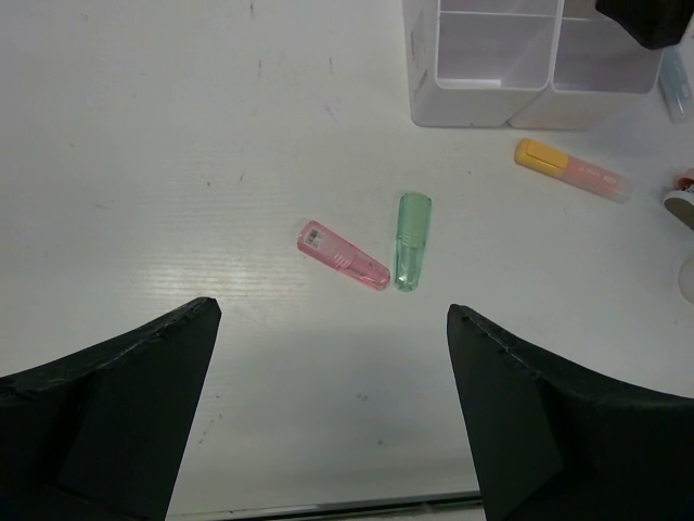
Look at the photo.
I need to know whether the green marker at (415, 205) is less than 0.4 meters from the hand's fingertips.
yes

From fingertips to the pink marker at (319, 243), what's the distance? No need to be exact.
roughly 0.21 meters

